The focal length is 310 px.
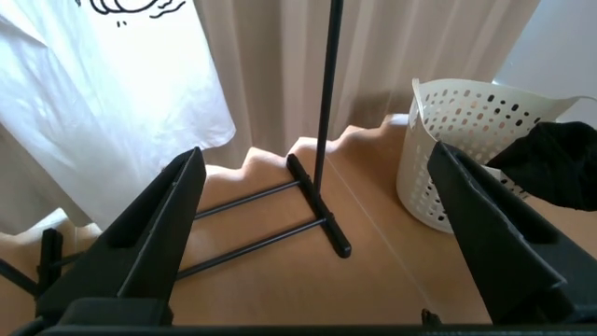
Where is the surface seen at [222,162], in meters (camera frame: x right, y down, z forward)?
(-0.242, -0.013, 1.027)

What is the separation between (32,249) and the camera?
0.878m

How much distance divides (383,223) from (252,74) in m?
0.599

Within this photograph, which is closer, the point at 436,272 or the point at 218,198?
the point at 436,272

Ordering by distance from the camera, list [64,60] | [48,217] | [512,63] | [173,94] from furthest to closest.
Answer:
[512,63] → [48,217] → [173,94] → [64,60]

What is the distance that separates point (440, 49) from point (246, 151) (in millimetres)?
778

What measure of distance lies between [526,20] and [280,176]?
1.071m

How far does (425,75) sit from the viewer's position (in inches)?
45.17

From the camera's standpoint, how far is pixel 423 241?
909 mm

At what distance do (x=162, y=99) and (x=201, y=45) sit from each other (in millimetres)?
124

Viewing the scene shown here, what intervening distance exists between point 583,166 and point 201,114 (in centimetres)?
82.6

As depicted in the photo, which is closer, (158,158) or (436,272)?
(158,158)

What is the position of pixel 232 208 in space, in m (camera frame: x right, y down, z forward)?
(-0.199, 0.135, 0.985)

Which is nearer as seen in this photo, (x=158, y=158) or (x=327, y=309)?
(x=158, y=158)

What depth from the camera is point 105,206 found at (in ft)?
1.624

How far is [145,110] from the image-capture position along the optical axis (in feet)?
1.825

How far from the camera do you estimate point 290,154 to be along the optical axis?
1099 millimetres

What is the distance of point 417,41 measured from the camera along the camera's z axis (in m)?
0.993

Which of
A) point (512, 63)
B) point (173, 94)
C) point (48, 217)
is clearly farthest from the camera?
point (512, 63)

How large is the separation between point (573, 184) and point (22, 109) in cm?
91.2

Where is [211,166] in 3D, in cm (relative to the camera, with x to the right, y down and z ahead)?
(-28.6, -0.1, 105.0)

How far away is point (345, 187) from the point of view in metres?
1.050

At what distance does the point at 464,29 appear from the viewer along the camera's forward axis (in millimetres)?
1050
